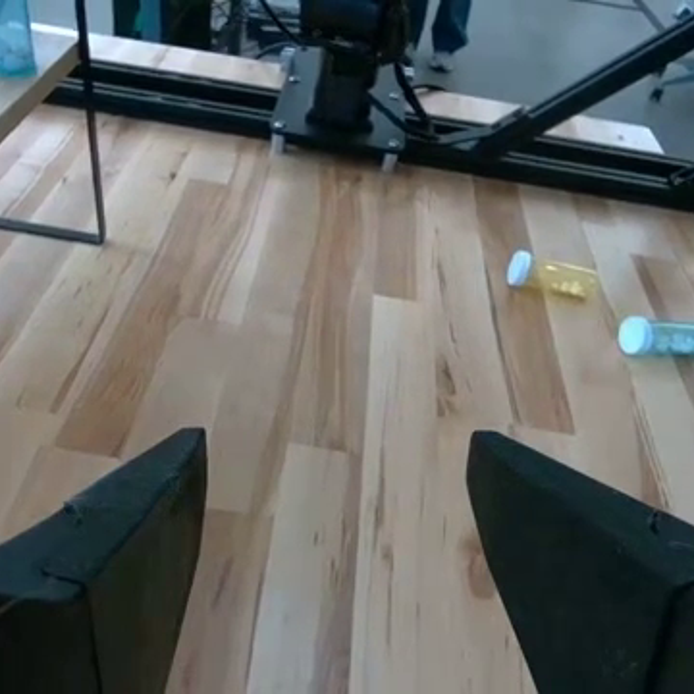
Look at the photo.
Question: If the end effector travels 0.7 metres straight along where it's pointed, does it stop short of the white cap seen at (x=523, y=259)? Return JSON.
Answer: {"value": false}

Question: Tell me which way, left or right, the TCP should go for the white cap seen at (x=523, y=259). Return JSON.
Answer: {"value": "right"}

